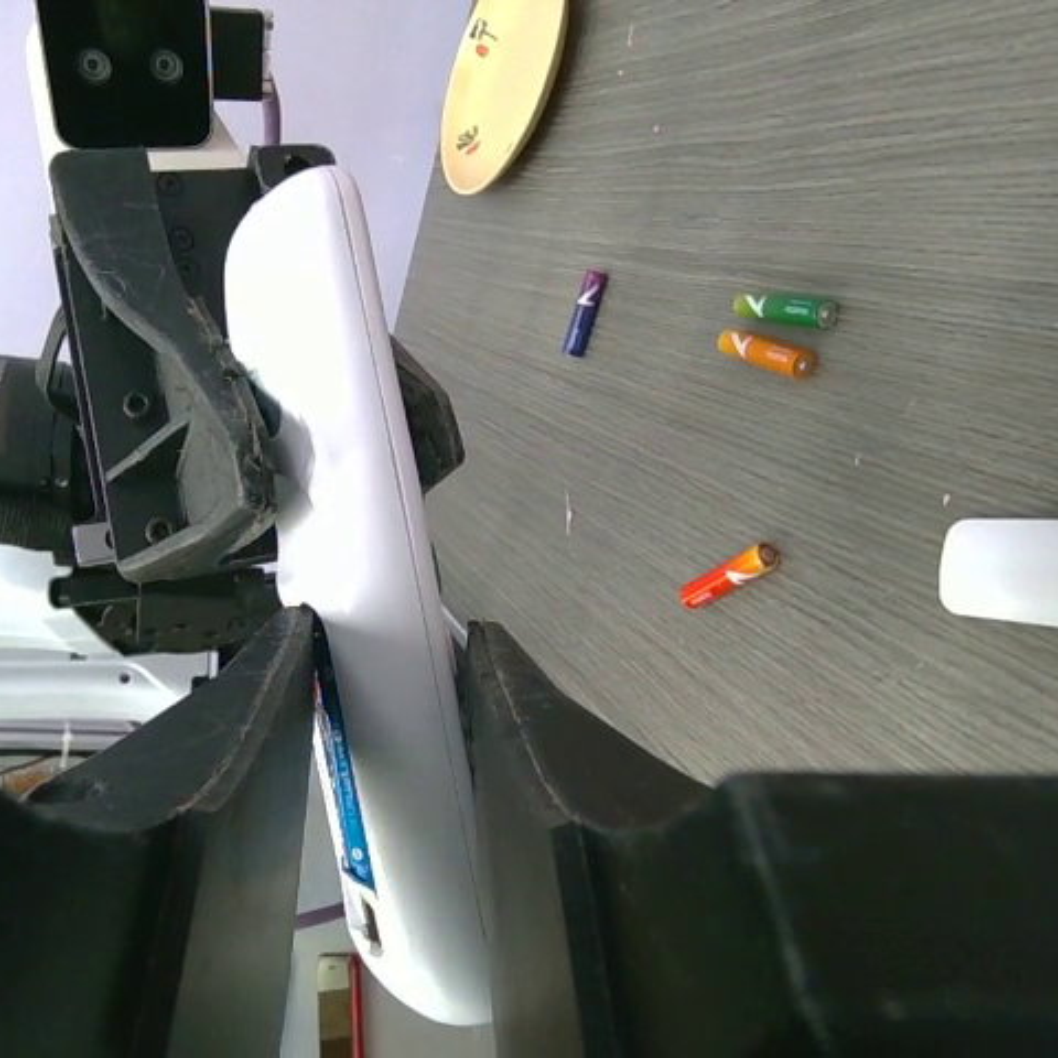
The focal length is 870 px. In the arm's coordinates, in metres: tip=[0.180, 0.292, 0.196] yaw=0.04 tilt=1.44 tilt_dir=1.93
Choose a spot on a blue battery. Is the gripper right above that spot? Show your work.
Blue battery: pixel (594, 285)
Going straight down, the gripper lands at: (1056, 704)
Offset right in the picture ≈ -0.152 m
Offset up in the picture ≈ 0.223 m
Picture right, in the arm's axes = (cos(yaw), sin(yaw)) = (cos(0.04), sin(0.04)) = (0.999, 0.040)
Picture up, in the arm's axes = (-sin(yaw), cos(yaw)) = (-0.040, 0.999)
Move = offset right × picture right + offset up × picture up = -0.152 × (0.999, 0.040) + 0.223 × (-0.040, 0.999) = (-0.161, 0.217) m
New position = tip + move = (0.180, 0.292) + (-0.161, 0.217) = (0.019, 0.509) m
Length of the move = √((-0.161)² + 0.217²) = 0.270 m
Lined up (within 0.02 m)? 0.270 ≥ 0.02, so no
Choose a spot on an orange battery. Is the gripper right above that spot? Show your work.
Orange battery: pixel (746, 567)
Going straight down, the gripper lands at: (1056, 704)
Offset right in the picture ≈ -0.084 m
Offset up in the picture ≈ 0.059 m
Picture right, in the arm's axes = (cos(yaw), sin(yaw)) = (cos(0.04), sin(0.04)) = (0.999, 0.040)
Picture up, in the arm's axes = (-sin(yaw), cos(yaw)) = (-0.040, 0.999)
Move = offset right × picture right + offset up × picture up = -0.084 × (0.999, 0.040) + 0.059 × (-0.040, 0.999) = (-0.086, 0.056) m
New position = tip + move = (0.180, 0.292) + (-0.086, 0.056) = (0.094, 0.348) m
Length of the move = √((-0.086)² + 0.056²) = 0.103 m
Lined up (within 0.02 m)? 0.103 ≥ 0.02, so no
